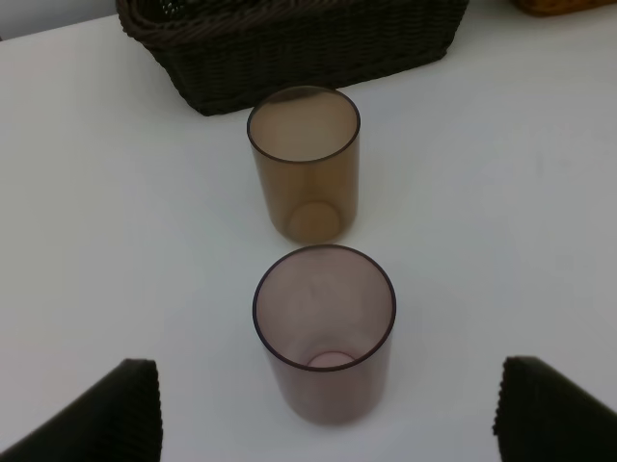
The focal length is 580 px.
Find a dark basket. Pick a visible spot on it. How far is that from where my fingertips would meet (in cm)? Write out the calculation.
Where the fingertips would meet: pixel (329, 377), depth ≈ 12.4 cm
Dark basket: pixel (290, 49), depth ≈ 46.4 cm
Ahead = object depth - fingertip depth = 46.4 - 12.4 = 34.0 cm
Right of the fingertips ≈ -2.2 cm
Down from the fingertips ≈ -17.7 cm
Total distance = √(ahead² + right² + down²) = √(34.0² + (-2.2)² + (-17.7)²) = 38.4 cm
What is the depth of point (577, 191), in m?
0.438
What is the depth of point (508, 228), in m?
0.422
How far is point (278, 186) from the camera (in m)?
0.362
